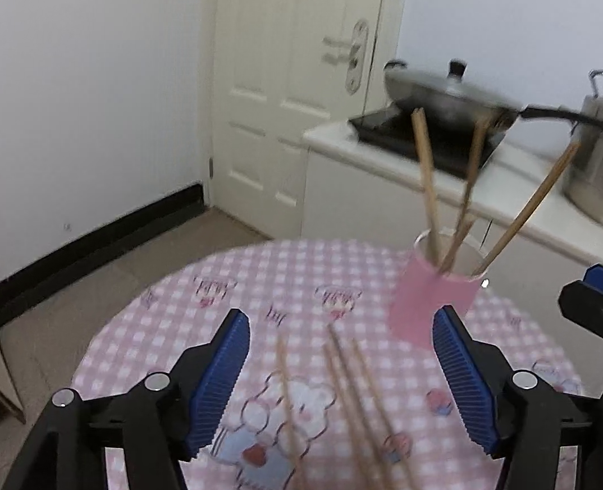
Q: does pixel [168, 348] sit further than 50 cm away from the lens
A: No.
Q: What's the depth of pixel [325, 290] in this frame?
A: 41.9 cm.
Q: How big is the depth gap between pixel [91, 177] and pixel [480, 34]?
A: 58.3 cm.
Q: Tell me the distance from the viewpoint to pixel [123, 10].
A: 103.2 cm.
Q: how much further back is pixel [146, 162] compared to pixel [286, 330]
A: 114.2 cm.
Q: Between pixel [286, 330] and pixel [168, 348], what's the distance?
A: 12.7 cm.
